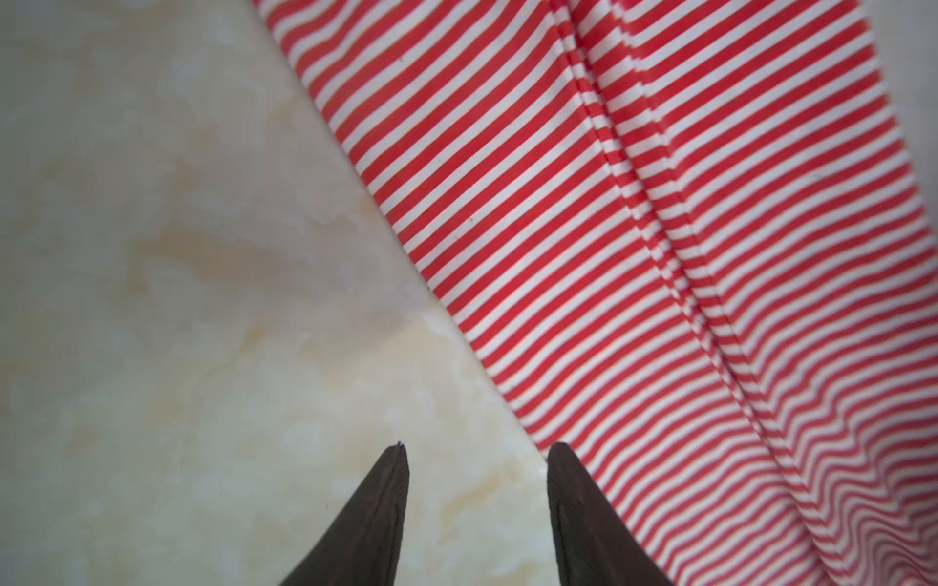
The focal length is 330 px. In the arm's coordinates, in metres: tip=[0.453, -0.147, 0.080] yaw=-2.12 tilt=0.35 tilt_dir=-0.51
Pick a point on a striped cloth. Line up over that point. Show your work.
Striped cloth: at (636, 174)
Spot straight below the gripper: (472, 381)
Error right in the image ≈ 0.071 m
Error up in the image ≈ 0.089 m
Image right, in the arm's axes = (cos(yaw), sin(yaw)) = (cos(-2.12), sin(-2.12)) = (-0.522, -0.853)
Image up, in the arm's axes = (-sin(yaw), cos(yaw)) = (0.853, -0.522)
Move = error right × image right + error up × image up = 0.071 × (-0.522, -0.853) + 0.089 × (0.853, -0.522) = (0.039, -0.107) m
Goal = tip + move = (0.453, -0.147) + (0.039, -0.107) = (0.492, -0.254) m
Length of the move = √(0.039² + (-0.107)²) = 0.114 m
Lined up before moving (within 0.02 m)? 0.114 ≥ 0.02, so no
